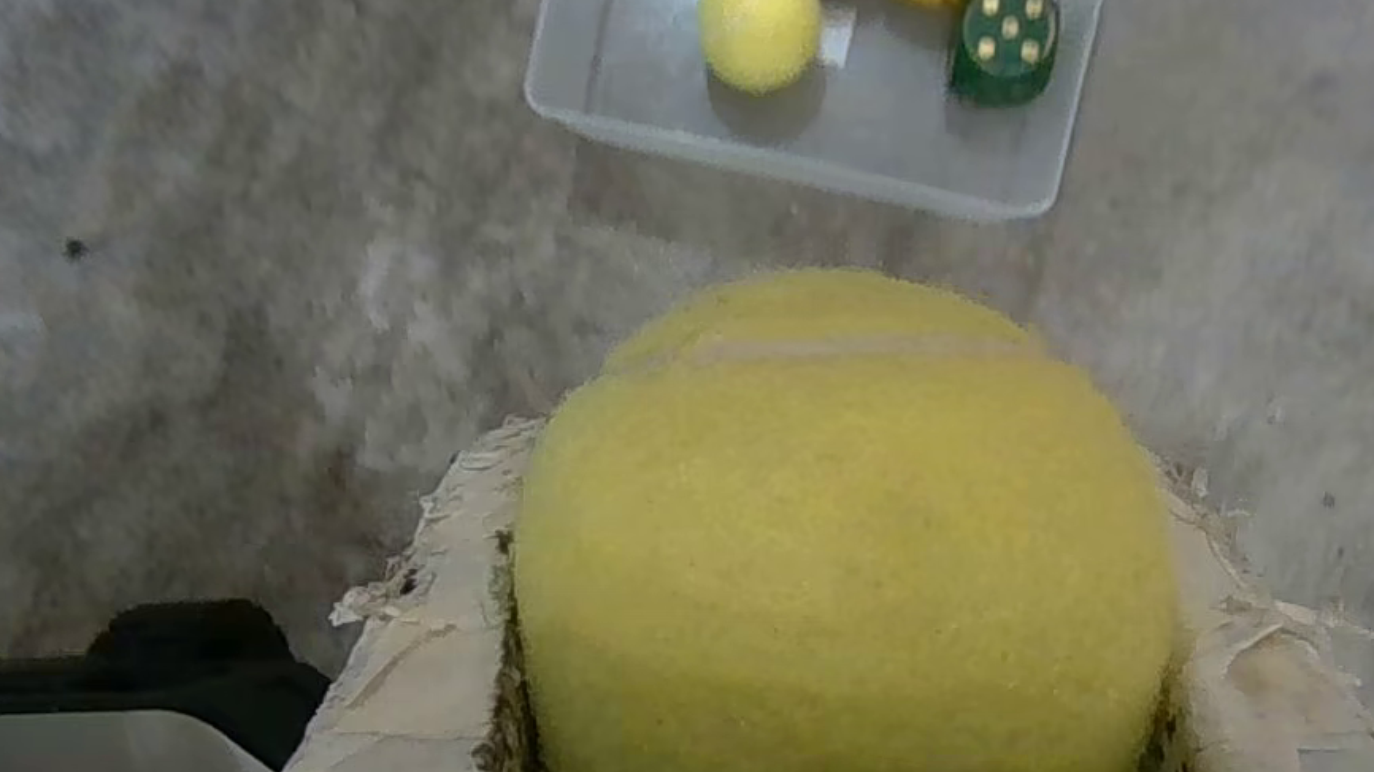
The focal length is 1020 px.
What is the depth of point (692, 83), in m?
0.565
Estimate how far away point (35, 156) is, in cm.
59.5
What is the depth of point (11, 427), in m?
0.612
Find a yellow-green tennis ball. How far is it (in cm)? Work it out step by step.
Location: (762, 3)
Edges: (698, 22), (819, 22)
Span in pixels = 819 - 698 = 121 px
True span ≈ 6.1 cm
Depth = focal length · true span / span in pixels = 1020 · 6.1 / 121 = 51.4 cm
